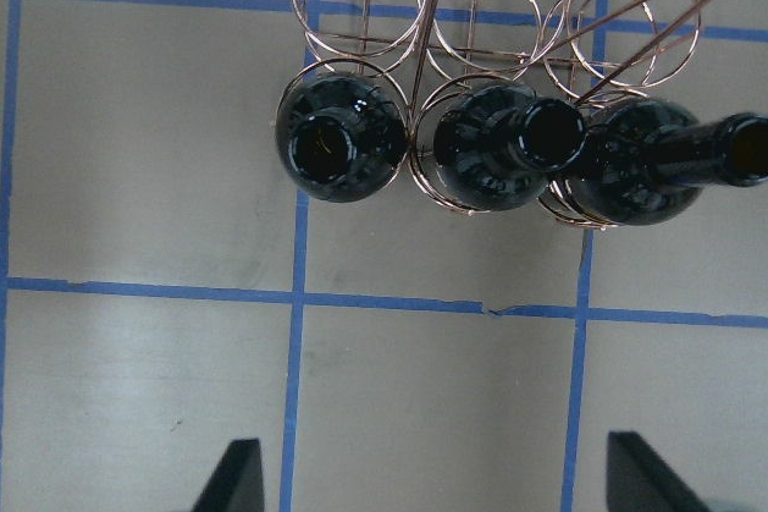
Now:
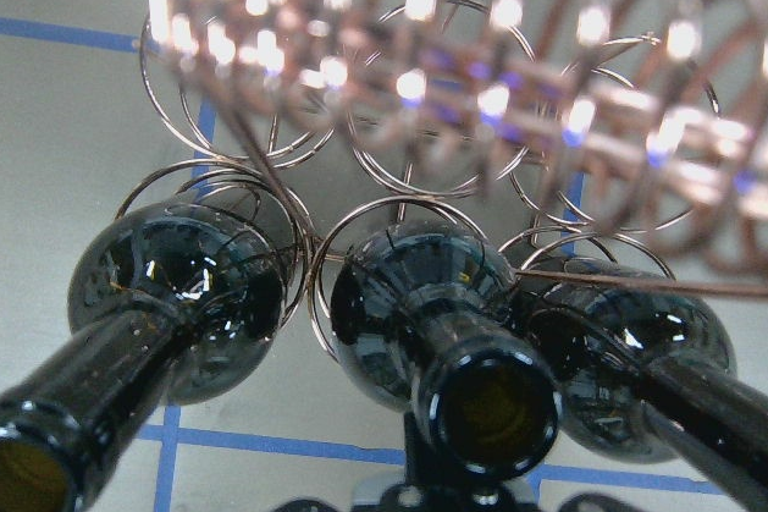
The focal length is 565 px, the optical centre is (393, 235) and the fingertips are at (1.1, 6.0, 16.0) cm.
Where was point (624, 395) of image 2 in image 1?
[635, 168]
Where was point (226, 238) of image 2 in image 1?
[369, 88]
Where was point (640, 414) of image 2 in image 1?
[648, 177]
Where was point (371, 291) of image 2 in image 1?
[461, 130]
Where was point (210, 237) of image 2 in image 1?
[359, 87]
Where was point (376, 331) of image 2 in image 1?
[471, 148]
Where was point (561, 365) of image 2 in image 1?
[596, 166]
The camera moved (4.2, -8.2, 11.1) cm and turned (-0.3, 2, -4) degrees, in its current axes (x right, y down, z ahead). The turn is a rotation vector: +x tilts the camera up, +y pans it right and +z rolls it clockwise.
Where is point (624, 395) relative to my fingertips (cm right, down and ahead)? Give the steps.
Same point in image 1: (635, 168)
Lens distortion: small
Corrected for the turn = (635, 168) rotated by (0.3, -2, 4) degrees = (616, 182)
Disparity in y = 182 - 395 = -213 px
Pixels from centre = 182 - 235 = -53 px
Depth = (focal length * move down - pixels from centre * move ahead) / disparity = (565 * (-8.2) - (-53) * 11.1) / (-213) = (-4633 - (-588.3)) / (-213) = -4044.7 / (-213) = 19.0 cm
Right of the camera = (x - centre x) * depth / focal length = (624 - 393) * 19.0 / 565 = 7.8 cm
Down from the camera = (y - centre y) * depth / focal length = (395 - 235) * 19.0 / 565 = 5.4 cm
Offset = (right, down, depth) - fingertips = (7.8, 5.4, 19.0) - (1.1, 6.0, 16.0) = (6.7, -0.6, 3.0) cm
If I closed now, would that point be between the fingertips? no
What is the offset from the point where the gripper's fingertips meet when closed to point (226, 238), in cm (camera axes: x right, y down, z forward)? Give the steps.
Same point in image 1: (369, 88)
Lens distortion: small
Corrected for the turn = (369, 88) rotated by (0.3, -2, 4) degrees = (360, 83)
Disparity in y = 83 - 238 = -155 px
Pixels from centre = 83 - 235 = -152 px
Depth = (focal length * move down - pixels from centre * move ahead) / disparity = (565 * (-8.2) - (-152) * 11.1) / (-155) = (-4633 - (-1687.2)) / (-155) = -2945.8 / (-155) = 19.0 cm
Right of the camera = (x - centre x) * depth / focal length = (226 - 393) * 19.0 / 565 = -5.6 cm
Down from the camera = (y - centre y) * depth / focal length = (238 - 235) * 19.0 / 565 = 0.1 cm
Offset = (right, down, depth) - fingertips = (-5.6, 0.1, 19.0) - (1.1, 6.0, 16.0) = (-6.7, -5.9, 3.0) cm
If I closed now, would that point be between the fingertips? no
